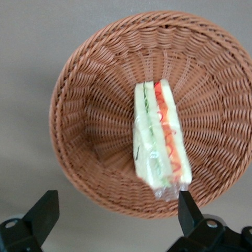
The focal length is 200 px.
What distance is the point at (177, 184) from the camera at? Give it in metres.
0.216 metres.

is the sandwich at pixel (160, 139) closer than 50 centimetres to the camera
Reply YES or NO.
YES.

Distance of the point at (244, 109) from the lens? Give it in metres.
0.283 metres.

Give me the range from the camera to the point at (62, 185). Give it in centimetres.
36.4 centimetres.

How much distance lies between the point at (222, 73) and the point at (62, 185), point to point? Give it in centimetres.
31.7 centimetres.

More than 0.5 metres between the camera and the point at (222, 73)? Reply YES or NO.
NO.

